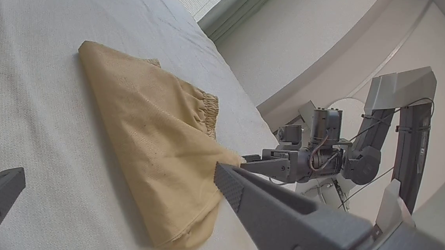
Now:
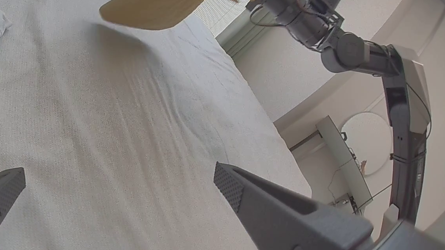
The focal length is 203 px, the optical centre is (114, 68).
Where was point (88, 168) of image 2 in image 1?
[44, 154]
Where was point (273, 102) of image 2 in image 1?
[255, 87]
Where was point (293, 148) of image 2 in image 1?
[276, 132]
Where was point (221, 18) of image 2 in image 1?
[204, 4]
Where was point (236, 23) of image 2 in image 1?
[217, 9]
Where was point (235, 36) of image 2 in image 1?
[216, 22]
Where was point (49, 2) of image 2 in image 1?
out of view
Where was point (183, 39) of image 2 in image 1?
[162, 21]
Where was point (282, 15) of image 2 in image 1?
moved
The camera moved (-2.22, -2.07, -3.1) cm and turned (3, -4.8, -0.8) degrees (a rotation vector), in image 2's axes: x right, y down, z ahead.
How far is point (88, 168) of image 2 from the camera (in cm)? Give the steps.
Same point in image 1: (44, 154)
Lens distortion: too large to triangulate
Estimated depth: about 20.0 cm
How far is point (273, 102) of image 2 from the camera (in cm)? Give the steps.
Same point in image 1: (255, 87)
Lens distortion: too large to triangulate
Estimated depth: about 161.4 cm
